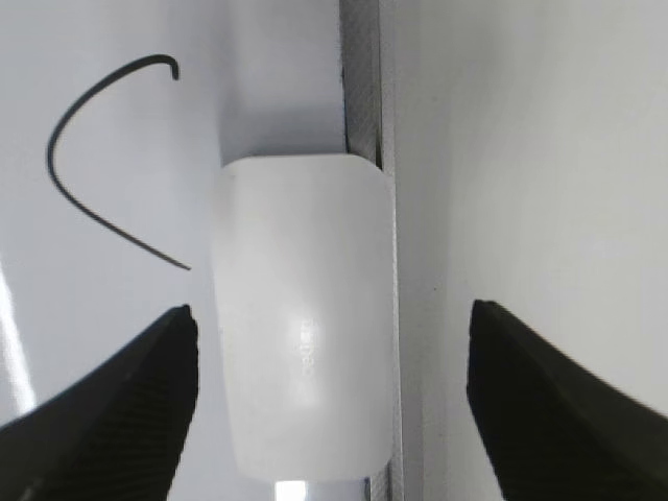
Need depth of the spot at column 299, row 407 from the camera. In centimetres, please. 20.7cm.
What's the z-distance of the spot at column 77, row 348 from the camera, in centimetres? 22.2cm.
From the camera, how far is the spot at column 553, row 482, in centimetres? 8.0cm.
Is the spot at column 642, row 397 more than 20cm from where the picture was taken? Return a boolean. True
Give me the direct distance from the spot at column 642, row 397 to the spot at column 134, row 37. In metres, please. 0.263m.
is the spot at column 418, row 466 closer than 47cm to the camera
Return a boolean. True
